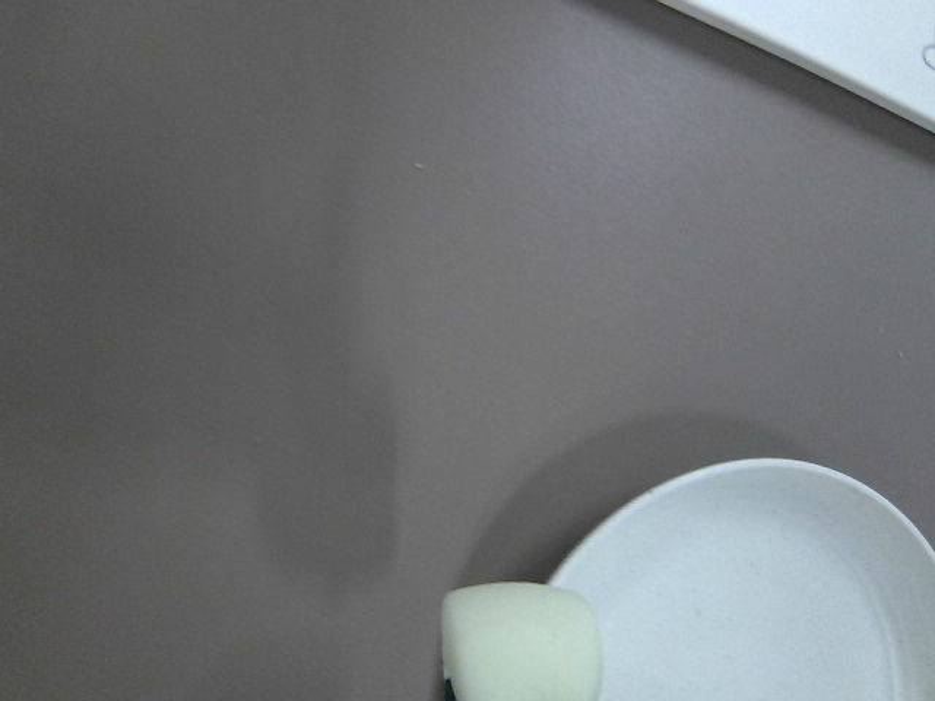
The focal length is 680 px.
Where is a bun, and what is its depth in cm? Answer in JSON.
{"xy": [522, 638], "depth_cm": 13.5}
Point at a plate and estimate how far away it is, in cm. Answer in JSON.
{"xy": [760, 584], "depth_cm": 25.5}
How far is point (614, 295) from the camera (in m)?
0.25
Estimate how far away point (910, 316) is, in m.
0.28
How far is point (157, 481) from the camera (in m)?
0.21
